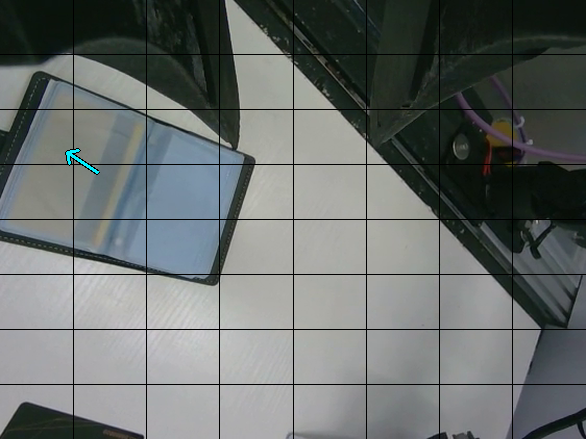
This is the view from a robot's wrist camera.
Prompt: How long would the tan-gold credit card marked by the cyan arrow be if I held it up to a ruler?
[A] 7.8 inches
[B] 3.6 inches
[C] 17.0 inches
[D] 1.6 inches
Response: B

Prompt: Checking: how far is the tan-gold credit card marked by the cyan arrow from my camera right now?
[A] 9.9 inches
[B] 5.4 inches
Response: A

